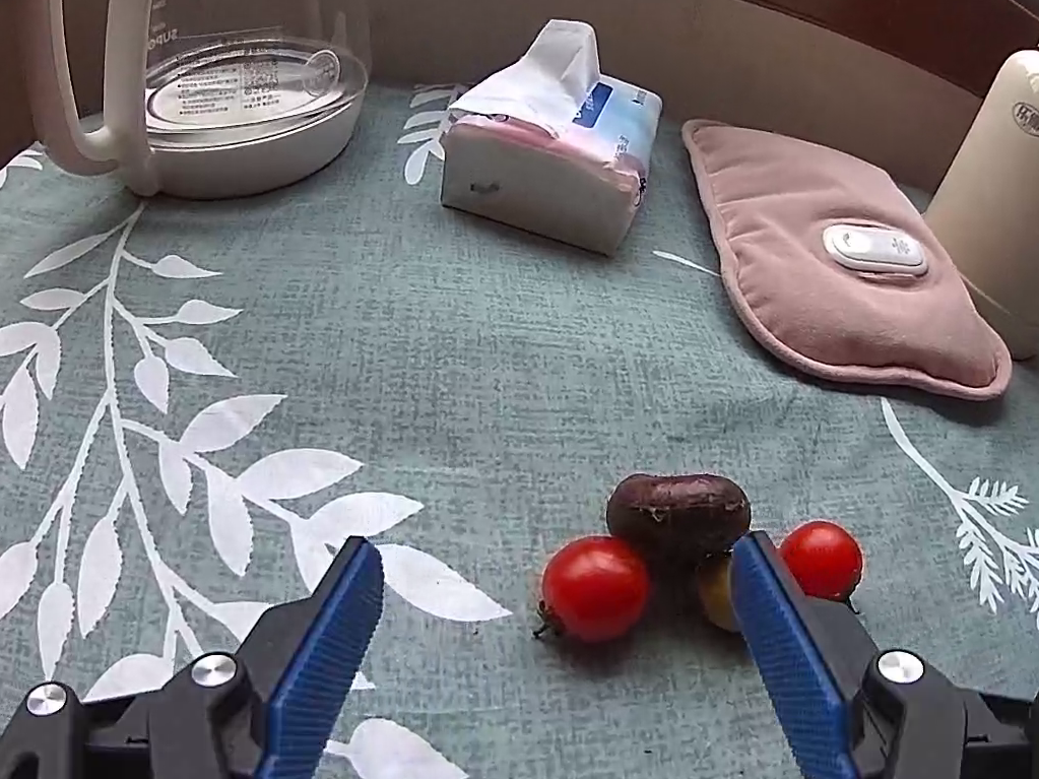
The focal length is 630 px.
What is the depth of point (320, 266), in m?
0.24
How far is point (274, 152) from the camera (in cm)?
27.0
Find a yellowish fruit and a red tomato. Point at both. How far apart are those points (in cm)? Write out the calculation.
Yellowish fruit: pixel (713, 592), depth ≈ 16.4 cm
Red tomato: pixel (596, 590), depth ≈ 15.2 cm
Gap across the image ≈ 3.4 cm
Depth gap = 16.4 − 15.2 = 1.2 cm
Total distance = √(gap across the image² + depth gap²) = √(3.4² + 1.2²) = 3.6 cm
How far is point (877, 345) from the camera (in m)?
0.26
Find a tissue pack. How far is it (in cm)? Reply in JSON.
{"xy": [554, 158], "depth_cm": 26.8}
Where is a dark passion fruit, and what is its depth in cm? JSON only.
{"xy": [677, 519], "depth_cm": 15.9}
